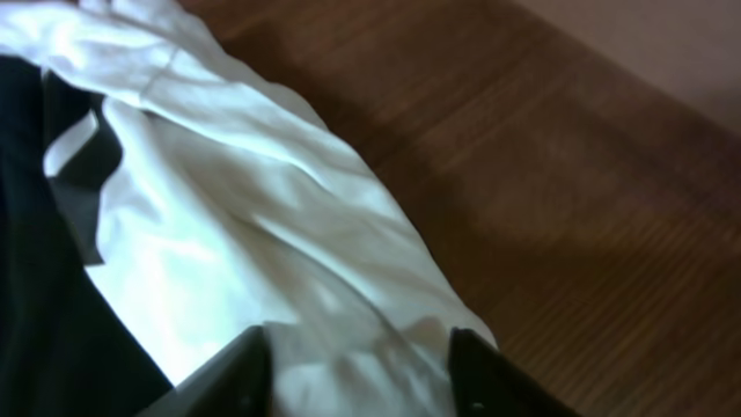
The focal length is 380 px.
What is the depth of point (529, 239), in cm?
15.6
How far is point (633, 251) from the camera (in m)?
0.148
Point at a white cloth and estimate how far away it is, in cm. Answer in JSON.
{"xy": [258, 235], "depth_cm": 11.0}
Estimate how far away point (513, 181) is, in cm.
16.7
